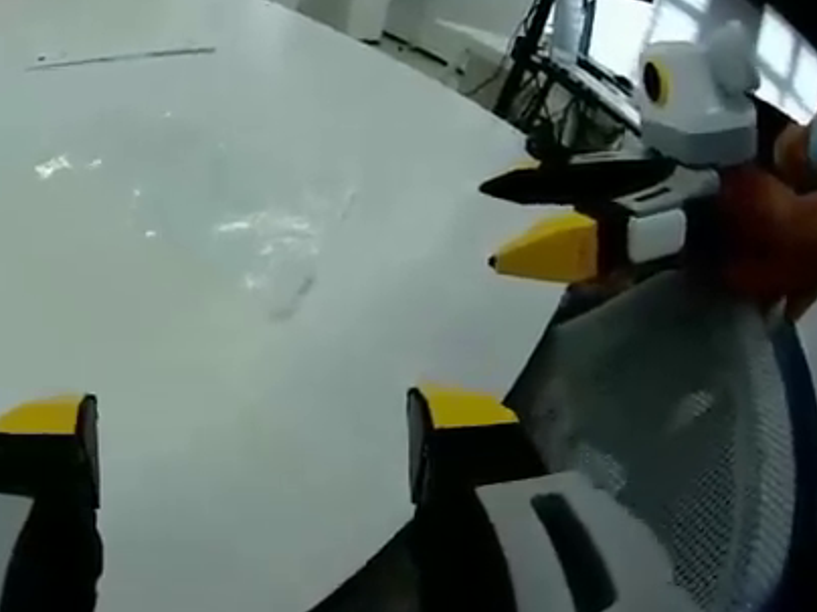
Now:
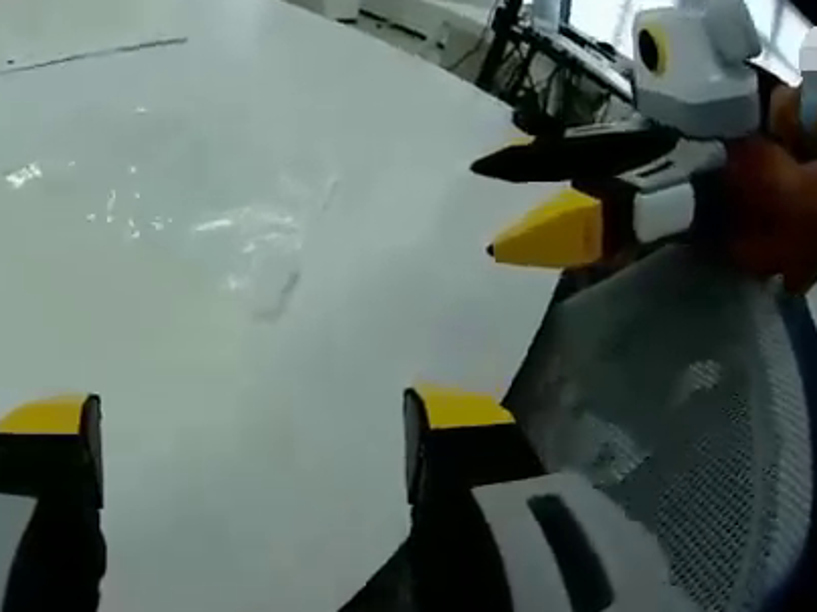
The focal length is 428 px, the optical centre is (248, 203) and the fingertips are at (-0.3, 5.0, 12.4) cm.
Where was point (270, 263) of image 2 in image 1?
[286, 266]
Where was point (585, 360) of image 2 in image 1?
[580, 377]
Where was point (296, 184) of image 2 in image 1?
[315, 196]
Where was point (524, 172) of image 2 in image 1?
[530, 195]
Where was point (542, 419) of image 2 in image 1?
[537, 430]
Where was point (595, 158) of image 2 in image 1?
[595, 182]
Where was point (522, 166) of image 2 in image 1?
[527, 188]
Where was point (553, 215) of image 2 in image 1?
[550, 232]
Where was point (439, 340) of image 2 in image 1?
[443, 346]
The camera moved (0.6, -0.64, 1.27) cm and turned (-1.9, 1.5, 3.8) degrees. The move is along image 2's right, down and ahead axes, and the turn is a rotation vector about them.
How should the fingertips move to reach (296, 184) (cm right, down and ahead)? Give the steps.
Same point in image 1: (315, 196)
Lens distortion: small
Without the rotation = (315, 196) rotated by (1.9, -1.5, -3.8) degrees = (303, 178)
Disparity in x = 303 - 296 = 7 px, too small to triangulate
Depth ≈ 36.5 cm
Right of the camera = (x - centre x) * depth / focal length = (296 - 248) * 36.5 / 428 = 4.1 cm
Down from the camera = (y - centre y) * depth / focal length = (184 - 203) * 36.5 / 428 = -1.6 cm
Offset = (right, down, depth) - fingertips = (4.1, -1.6, 36.5) - (-0.3, 5.0, 12.4) = (4.4, -6.6, 24.1) cm
Between the fingers? no
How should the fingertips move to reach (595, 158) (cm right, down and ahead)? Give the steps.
Same point in image 1: (595, 182)
Lens distortion: too large to triangulate
Depth ≈ 18.8 cm
Right of the camera ≈ 20.3 cm
Down from the camera ≈ -2.6 cm
Offset = (right, down, depth) - fingertips = (20.3, -2.6, 18.8) - (-0.3, 5.0, 12.4) = (20.6, -7.6, 6.4) cm
Between the fingers? no
